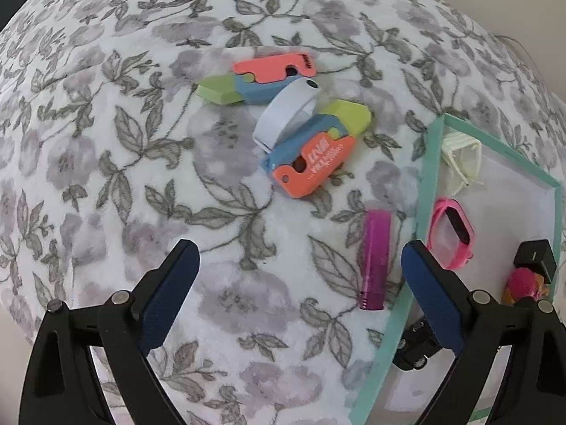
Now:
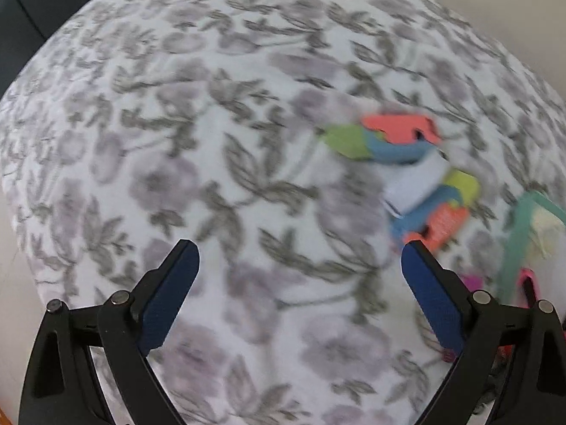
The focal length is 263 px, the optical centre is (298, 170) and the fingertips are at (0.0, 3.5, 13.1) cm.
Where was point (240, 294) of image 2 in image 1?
[135, 251]
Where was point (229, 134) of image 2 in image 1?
[118, 106]
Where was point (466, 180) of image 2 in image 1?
[348, 107]
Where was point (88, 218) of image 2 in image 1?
[21, 211]
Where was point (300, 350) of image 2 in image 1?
[197, 303]
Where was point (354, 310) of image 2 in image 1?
[241, 256]
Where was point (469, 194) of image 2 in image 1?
[356, 122]
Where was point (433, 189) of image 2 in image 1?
[304, 120]
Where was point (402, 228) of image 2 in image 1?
[270, 162]
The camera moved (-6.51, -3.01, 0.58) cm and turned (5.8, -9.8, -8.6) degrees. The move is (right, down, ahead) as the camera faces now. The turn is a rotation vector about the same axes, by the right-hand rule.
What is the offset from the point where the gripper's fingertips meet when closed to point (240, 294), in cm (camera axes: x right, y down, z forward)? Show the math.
In image 1: (135, 251)
Lens distortion: too large to triangulate
Depth by eye ≈ 18.3 cm
Right of the camera ≈ -4.4 cm
Down from the camera ≈ 9.6 cm
Offset = (right, down, depth) − fingertips = (-4.4, 9.6, 18.3) − (0.0, 3.5, 13.1) = (-4.4, 6.1, 5.2) cm
Between the fingers? no
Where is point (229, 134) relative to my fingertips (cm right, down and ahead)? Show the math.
In image 1: (118, 106)
Lens distortion: too large to triangulate
Depth by eye ≈ 23.4 cm
Right of the camera ≈ -6.4 cm
Down from the camera ≈ -3.2 cm
Offset = (right, down, depth) − fingertips = (-6.4, -3.2, 23.4) − (0.0, 3.5, 13.1) = (-6.4, -6.7, 10.3) cm
Between the fingers? no
